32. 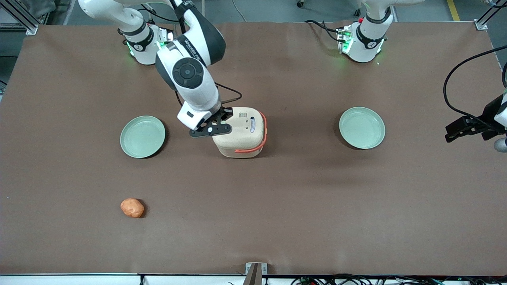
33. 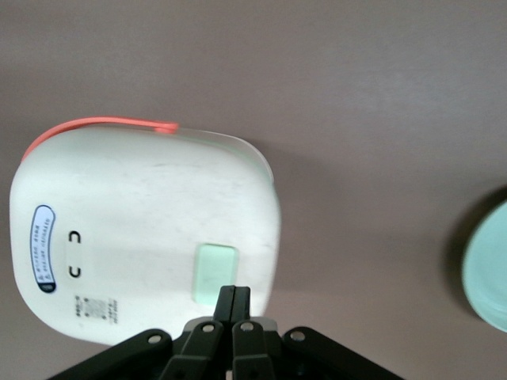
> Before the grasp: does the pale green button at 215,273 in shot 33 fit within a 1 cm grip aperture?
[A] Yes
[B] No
[B]
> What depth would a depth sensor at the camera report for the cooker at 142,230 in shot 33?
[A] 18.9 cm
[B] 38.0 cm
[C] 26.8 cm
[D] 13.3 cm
[A]
